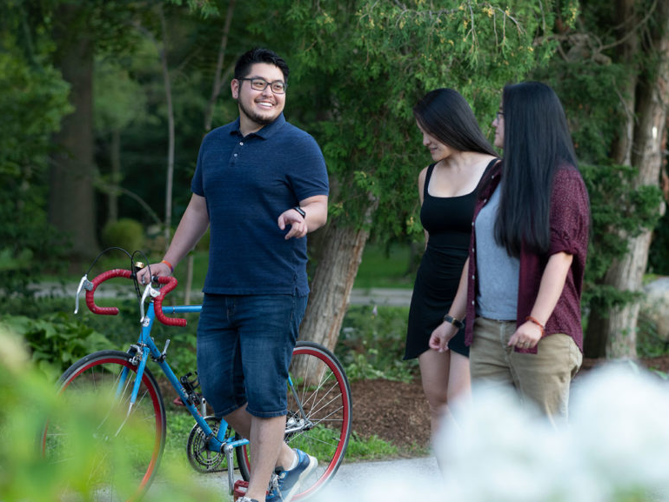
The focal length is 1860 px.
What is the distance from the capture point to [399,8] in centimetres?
1167

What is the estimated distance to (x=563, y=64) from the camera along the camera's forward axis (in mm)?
16195

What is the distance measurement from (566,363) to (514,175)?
690 mm

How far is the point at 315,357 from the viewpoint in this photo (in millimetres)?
9403

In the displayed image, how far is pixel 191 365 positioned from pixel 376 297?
18.5 meters

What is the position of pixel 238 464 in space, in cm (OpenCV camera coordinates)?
(-45, 100, 874)

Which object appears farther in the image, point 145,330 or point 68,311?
point 68,311

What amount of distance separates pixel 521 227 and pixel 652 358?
43.6 ft

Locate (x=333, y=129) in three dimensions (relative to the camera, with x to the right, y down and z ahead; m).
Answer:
(-0.01, -0.86, 13.06)

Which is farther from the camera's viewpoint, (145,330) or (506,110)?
(145,330)

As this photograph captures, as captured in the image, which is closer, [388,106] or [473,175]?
[473,175]

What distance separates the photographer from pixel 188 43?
2026cm

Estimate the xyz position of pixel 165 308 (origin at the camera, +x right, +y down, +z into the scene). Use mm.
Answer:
(-747, 254, 8237)

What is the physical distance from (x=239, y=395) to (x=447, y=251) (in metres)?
1.08

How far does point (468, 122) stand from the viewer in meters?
7.84

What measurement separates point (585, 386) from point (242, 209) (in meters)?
5.55

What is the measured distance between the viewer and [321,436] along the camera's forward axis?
10.1 meters

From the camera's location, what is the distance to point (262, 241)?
24.4ft

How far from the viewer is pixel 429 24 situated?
11131 millimetres

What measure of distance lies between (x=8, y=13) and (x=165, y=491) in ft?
82.7

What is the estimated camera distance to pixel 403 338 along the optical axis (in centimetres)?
1801

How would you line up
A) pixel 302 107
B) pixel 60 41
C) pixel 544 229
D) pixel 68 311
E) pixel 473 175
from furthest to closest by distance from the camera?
pixel 60 41 > pixel 68 311 > pixel 302 107 > pixel 473 175 > pixel 544 229

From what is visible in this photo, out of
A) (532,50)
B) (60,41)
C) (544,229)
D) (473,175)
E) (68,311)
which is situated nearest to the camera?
(544,229)
